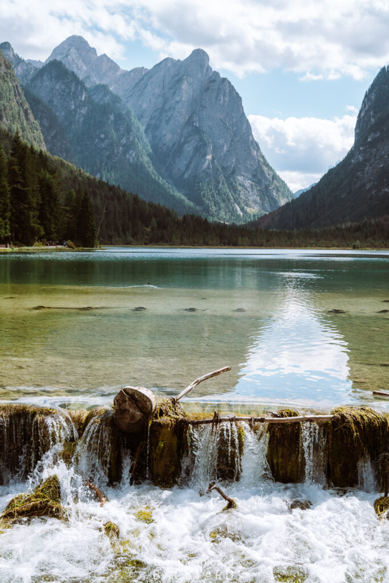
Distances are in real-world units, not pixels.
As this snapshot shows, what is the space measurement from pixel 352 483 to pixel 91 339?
11.0 meters

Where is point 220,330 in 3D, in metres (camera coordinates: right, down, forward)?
(1.10, 1.64, 18.78)

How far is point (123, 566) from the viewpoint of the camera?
5871 millimetres

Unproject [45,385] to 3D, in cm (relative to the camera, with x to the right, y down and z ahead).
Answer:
(-361, 227, 1084)

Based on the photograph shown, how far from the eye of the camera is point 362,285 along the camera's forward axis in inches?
1578

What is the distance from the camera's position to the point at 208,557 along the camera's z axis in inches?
239

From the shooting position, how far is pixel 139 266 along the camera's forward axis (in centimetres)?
6519

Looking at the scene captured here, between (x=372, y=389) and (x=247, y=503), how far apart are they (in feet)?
16.8

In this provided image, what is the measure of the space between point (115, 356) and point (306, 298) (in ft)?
62.7

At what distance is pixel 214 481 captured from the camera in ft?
26.2

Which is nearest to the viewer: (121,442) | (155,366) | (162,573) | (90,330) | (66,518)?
(162,573)

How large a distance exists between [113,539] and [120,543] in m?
0.14

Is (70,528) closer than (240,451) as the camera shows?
Yes

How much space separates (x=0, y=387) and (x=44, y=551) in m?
5.20

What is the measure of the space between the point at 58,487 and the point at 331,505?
4556 mm

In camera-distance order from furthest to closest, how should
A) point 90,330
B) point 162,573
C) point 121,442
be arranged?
point 90,330 → point 121,442 → point 162,573

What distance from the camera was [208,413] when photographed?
875 cm

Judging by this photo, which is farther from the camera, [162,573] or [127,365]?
[127,365]

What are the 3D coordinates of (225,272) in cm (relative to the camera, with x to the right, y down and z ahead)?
(389, -237, 5547)

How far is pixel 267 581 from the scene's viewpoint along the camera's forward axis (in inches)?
221

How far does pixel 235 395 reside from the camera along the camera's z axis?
1044cm

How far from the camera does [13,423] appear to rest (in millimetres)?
8398

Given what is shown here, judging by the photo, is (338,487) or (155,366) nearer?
(338,487)
